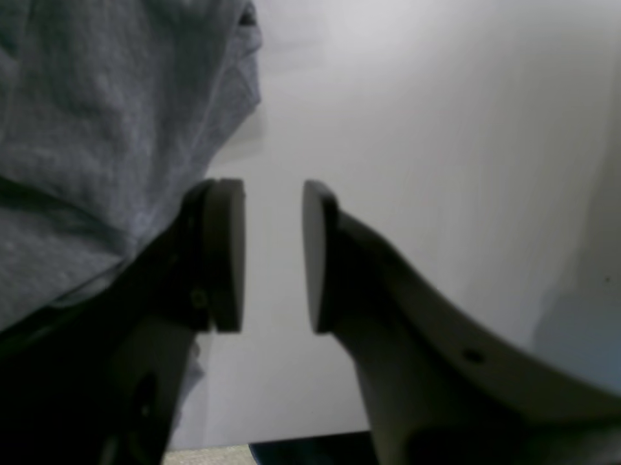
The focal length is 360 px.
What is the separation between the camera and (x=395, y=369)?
0.226 ft

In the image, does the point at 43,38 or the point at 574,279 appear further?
the point at 574,279

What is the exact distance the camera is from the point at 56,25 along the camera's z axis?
0.417 feet

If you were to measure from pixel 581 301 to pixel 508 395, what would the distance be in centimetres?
39.0

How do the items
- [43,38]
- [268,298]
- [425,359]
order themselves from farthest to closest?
[268,298]
[43,38]
[425,359]

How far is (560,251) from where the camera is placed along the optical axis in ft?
1.101

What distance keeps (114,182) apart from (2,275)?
56 mm

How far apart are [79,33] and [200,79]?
1.94 inches

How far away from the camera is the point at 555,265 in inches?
13.12

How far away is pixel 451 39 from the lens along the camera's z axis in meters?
0.244

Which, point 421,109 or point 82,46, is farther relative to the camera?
point 421,109

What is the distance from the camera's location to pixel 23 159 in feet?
0.415

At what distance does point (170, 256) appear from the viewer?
79 millimetres

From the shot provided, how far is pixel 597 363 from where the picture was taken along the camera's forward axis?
39.1cm

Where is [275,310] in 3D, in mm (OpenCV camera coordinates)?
(-20, 45, 200)

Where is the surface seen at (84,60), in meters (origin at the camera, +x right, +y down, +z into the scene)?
(-0.089, -0.068, 0.130)

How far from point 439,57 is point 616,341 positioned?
0.368m

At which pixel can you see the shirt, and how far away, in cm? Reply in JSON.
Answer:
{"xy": [19, 130], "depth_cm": 12.8}
